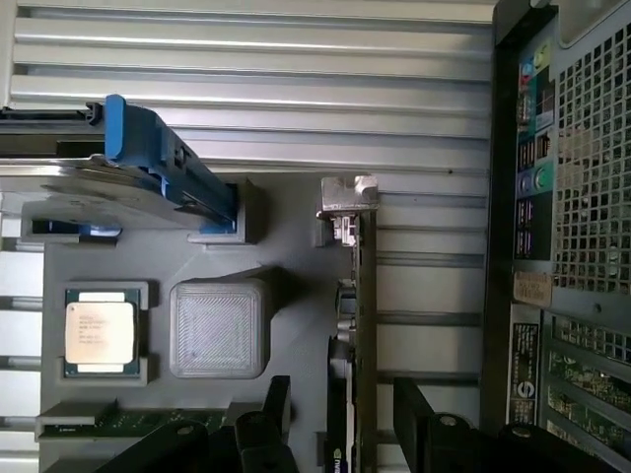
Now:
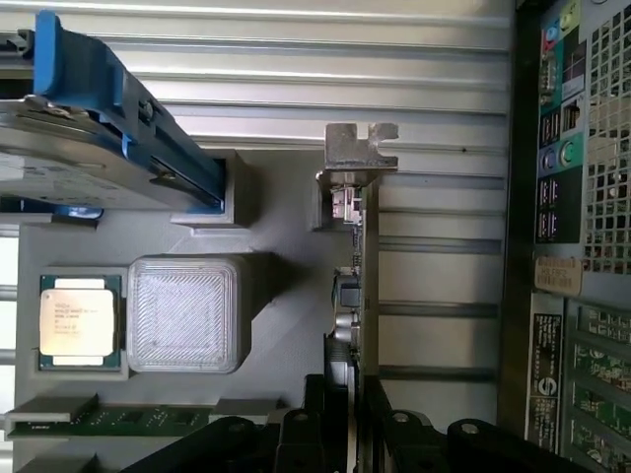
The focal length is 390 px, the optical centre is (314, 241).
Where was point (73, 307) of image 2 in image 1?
[96, 319]
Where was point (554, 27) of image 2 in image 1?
[529, 63]
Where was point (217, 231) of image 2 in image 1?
[227, 247]
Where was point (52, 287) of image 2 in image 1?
[77, 300]
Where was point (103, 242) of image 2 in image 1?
[122, 258]
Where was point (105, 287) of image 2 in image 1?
[126, 300]
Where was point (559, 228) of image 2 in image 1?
[534, 246]
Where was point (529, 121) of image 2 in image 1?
[509, 147]
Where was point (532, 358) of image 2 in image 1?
[512, 363]
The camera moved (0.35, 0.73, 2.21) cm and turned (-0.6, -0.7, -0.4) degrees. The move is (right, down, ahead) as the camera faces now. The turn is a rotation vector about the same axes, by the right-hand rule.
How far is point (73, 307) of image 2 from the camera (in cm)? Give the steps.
In image 1: (96, 319)
Lens distortion: small
Without the rotation = (96, 319) rotated by (0.6, 0.7, 0.4) degrees = (102, 313)
Parallax in x = 102 - 73 = 29 px
Pixels from centre = 102 - 314 = -212 px
Depth = (focal length × move right - pixels from centre × move ahead) / parallax = (390 × 0.35 - (-212) × 2.21) / 29 = (136.5 - (-468.52)) / 29 = 605.02 / 29 = 20.9 cm
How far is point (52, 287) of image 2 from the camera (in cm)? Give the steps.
In image 1: (77, 300)
Lens distortion: small
Without the rotation = (77, 300) rotated by (0.6, 0.7, 0.4) degrees = (83, 294)
Parallax in x = 83 - 52 = 31 px
Pixels from centre = 83 - 314 = -231 px
Depth = (focal length × move right - pixels from centre × move ahead) / parallax = (390 × 0.35 - (-231) × 2.21) / 31 = (136.5 - (-510.51)) / 31 = 647.01 / 31 = 20.9 cm
